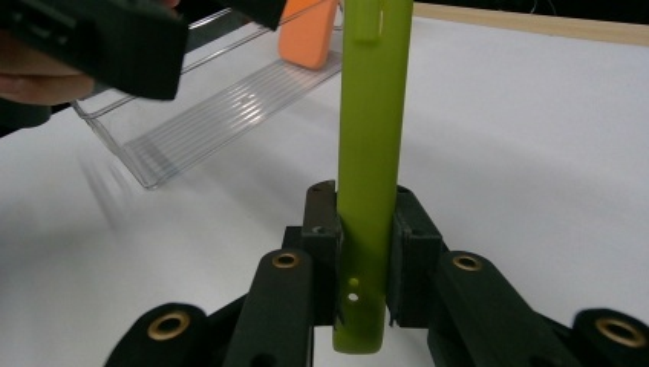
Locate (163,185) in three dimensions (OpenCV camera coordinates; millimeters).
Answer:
(-132, 2, 272)

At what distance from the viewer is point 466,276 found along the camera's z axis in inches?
2.50

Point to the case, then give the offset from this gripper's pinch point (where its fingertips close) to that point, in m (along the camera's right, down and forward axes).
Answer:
(371, 115), offset (0.002, -0.022, -0.038)

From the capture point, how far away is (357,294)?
0.088 metres

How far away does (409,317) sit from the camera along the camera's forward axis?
0.251 ft

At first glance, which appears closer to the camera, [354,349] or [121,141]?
[354,349]

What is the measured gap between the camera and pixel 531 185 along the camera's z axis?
200 millimetres

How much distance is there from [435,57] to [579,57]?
0.120 meters

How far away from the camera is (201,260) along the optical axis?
210 mm

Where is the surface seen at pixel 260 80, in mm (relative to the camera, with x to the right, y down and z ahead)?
(-71, -116, 373)

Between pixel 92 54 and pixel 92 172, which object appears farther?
pixel 92 172

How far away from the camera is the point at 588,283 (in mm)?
155

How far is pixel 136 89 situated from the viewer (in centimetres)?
8.2

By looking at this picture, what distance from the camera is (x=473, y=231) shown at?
0.610ft

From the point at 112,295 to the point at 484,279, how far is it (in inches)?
8.74

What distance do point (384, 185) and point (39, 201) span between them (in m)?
0.345

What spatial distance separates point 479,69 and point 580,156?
0.130 m

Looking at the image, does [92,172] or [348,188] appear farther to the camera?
[92,172]
